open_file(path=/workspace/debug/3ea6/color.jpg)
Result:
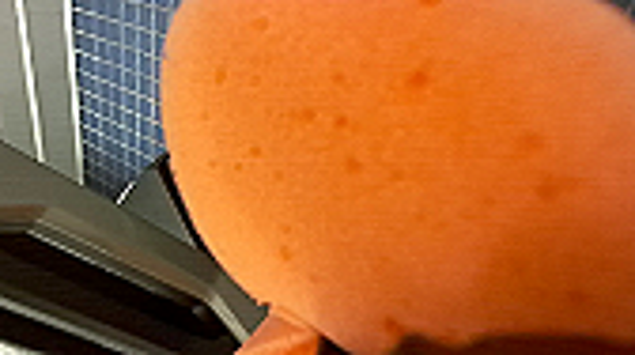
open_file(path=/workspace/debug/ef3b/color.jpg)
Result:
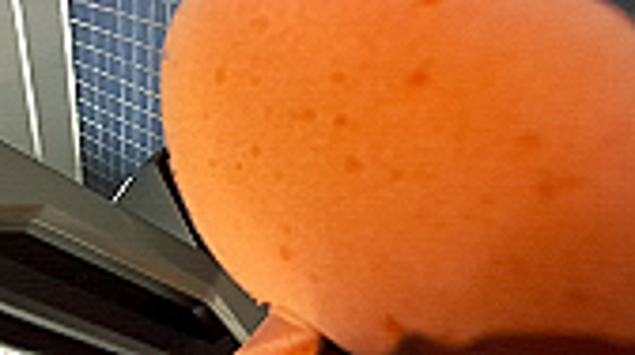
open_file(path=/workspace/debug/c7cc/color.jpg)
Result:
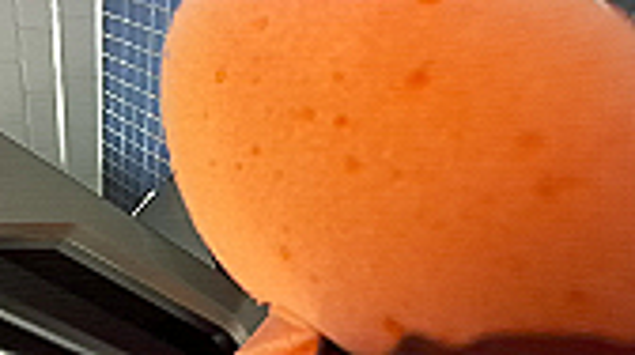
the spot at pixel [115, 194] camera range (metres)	1.018
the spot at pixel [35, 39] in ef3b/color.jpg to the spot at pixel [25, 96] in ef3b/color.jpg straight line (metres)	0.145
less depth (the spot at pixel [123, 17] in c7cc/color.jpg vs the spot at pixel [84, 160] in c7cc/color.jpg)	spot at pixel [123, 17] in c7cc/color.jpg
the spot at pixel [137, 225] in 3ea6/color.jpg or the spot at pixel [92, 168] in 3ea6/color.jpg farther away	spot at pixel [92, 168] in 3ea6/color.jpg
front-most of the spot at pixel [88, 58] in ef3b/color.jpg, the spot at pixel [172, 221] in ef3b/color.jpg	spot at pixel [172, 221] in ef3b/color.jpg
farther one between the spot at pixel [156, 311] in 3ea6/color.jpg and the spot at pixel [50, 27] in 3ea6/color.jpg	spot at pixel [50, 27] in 3ea6/color.jpg
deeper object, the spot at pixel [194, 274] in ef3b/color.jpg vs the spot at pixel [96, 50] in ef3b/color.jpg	spot at pixel [96, 50] in ef3b/color.jpg
